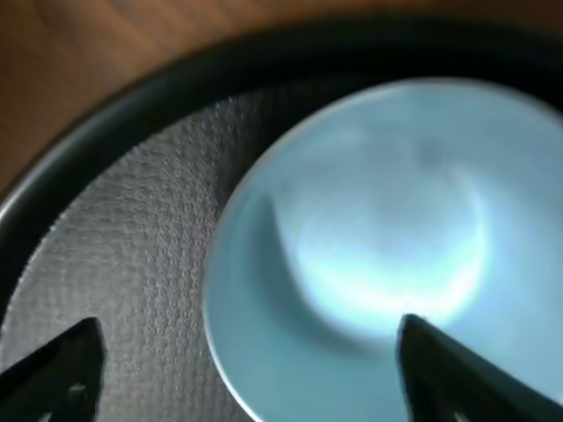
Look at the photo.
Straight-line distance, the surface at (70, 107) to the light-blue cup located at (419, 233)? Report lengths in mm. 143 millimeters
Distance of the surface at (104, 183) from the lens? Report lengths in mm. 142 millimeters
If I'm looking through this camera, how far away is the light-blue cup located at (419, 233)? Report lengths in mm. 153 millimeters
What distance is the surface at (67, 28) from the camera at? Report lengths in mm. 131 millimeters
